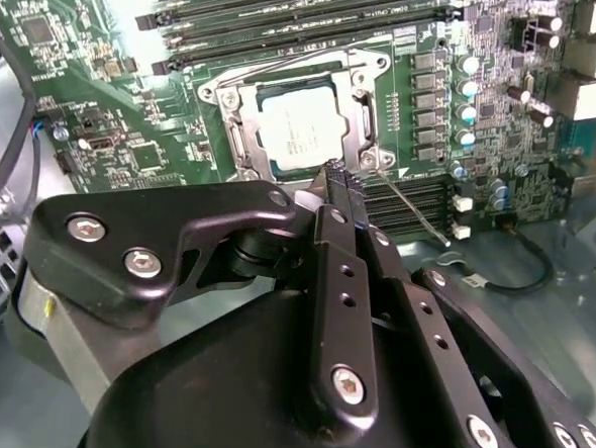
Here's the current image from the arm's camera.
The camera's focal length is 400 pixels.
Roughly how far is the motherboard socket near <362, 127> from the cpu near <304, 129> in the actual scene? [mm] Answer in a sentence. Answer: Measured point to point, the motherboard socket near <362, 127> and the cpu near <304, 129> are 31 millimetres apart.
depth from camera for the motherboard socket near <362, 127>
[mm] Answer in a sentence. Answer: The z-distance from the camera to the motherboard socket near <362, 127> is 218 millimetres.
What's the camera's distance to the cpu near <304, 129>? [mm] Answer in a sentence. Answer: The z-distance from the camera to the cpu near <304, 129> is 218 millimetres.
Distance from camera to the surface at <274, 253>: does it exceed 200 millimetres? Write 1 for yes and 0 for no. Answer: 0
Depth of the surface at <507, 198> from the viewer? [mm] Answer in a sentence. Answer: The depth of the surface at <507, 198> is 251 millimetres.
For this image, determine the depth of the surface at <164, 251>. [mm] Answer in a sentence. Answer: The surface at <164, 251> is at a depth of 76 millimetres.
